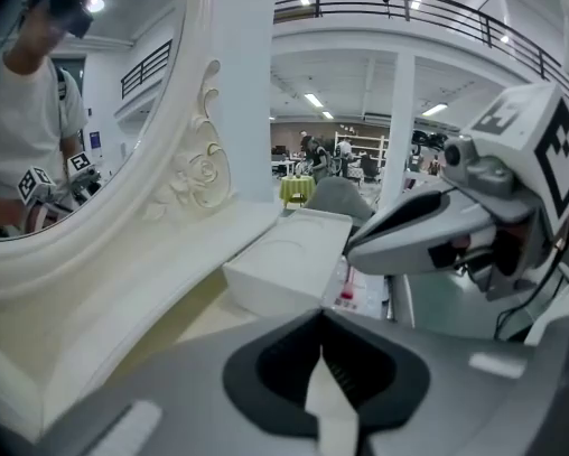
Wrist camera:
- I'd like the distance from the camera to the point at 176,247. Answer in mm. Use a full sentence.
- In camera coordinates, the point at 176,247 has a depth of 268 millimetres.
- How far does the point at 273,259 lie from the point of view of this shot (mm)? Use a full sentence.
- Along the camera's viewing axis, the point at 273,259 is 253 millimetres out.
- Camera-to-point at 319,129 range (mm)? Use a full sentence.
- The camera sees the point at 319,129 at a depth of 4385 millimetres.
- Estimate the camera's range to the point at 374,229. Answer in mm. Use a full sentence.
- The depth of the point at 374,229 is 127 millimetres.
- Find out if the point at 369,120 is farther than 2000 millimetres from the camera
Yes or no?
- Yes.
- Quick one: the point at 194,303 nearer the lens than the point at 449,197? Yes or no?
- No.
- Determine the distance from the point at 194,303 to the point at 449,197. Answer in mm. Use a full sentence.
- Going straight from the point at 194,303 to the point at 449,197 covers 368 millimetres.
